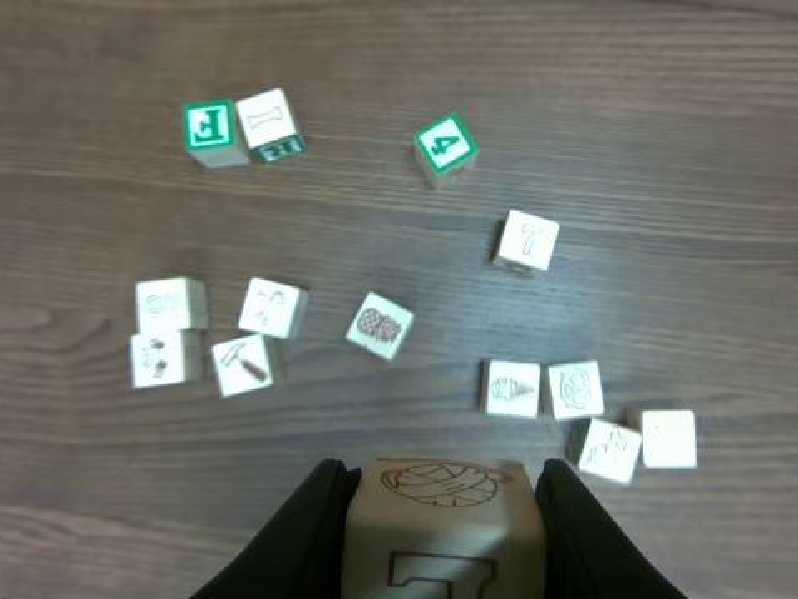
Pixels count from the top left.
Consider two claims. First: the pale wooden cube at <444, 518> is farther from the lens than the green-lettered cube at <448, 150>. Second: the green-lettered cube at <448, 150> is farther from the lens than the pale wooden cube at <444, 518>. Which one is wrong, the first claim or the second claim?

the first claim

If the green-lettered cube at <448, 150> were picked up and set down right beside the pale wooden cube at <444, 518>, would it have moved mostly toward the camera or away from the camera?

toward the camera

